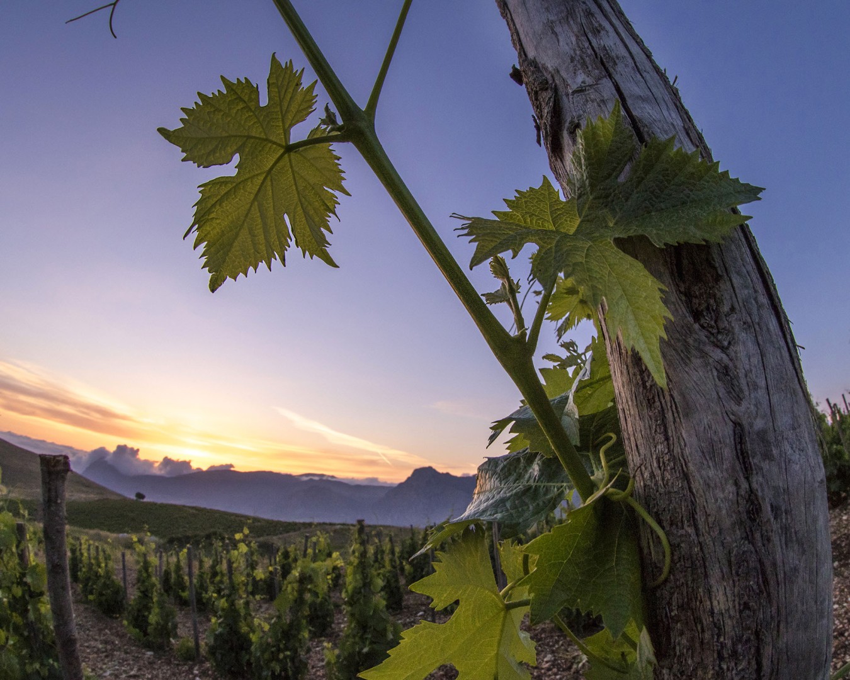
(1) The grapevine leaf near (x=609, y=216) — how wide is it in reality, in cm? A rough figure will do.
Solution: The true width of the grapevine leaf near (x=609, y=216) is 12 cm.
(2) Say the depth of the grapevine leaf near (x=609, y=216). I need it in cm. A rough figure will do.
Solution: In camera coordinates, the grapevine leaf near (x=609, y=216) has a depth of 28 cm.
